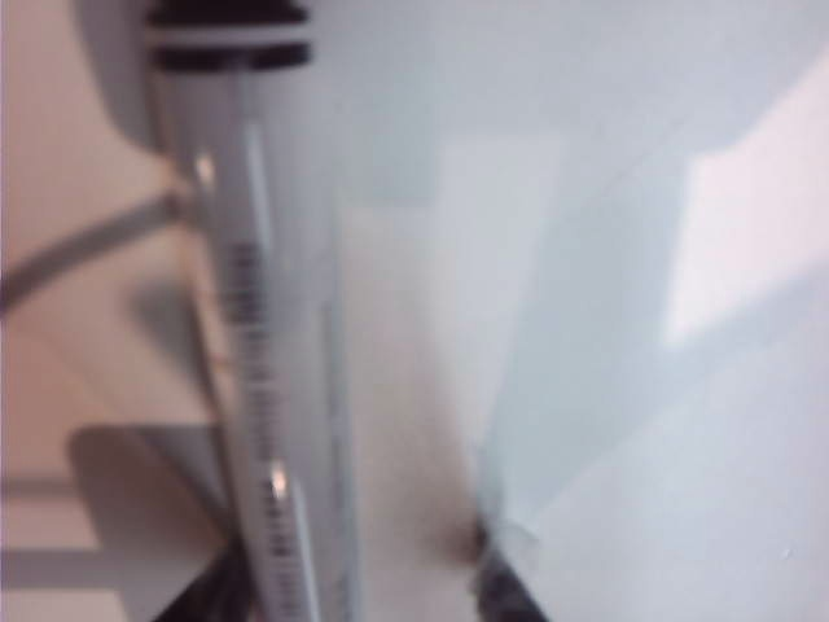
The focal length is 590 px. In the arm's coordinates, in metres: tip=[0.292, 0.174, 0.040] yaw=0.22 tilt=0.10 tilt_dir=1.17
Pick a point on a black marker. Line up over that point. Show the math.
Black marker: pixel (253, 325)
Where the gripper would land: (367, 537)
Offset right in the picture ≈ -0.012 m
Offset up in the picture ≈ 0.042 m
Picture right, in the arm's axes = (cos(yaw), sin(yaw)) = (cos(0.22), sin(0.22)) = (0.976, 0.218)
Picture up, in the arm's axes = (-sin(yaw), cos(yaw)) = (-0.218, 0.976)
Move = offset right * picture right + offset up * picture up = -0.012 * (0.976, 0.218) + 0.042 * (-0.218, 0.976) = (-0.021, 0.038) m
New position = tip + move = (0.292, 0.174) + (-0.021, 0.038) = (0.271, 0.212) m
Length of the move = sqrt((-0.021)^2 + 0.038^2) = 0.043 m
Already lined up (within 0.02 m)? 0.043 >= 0.02, so no
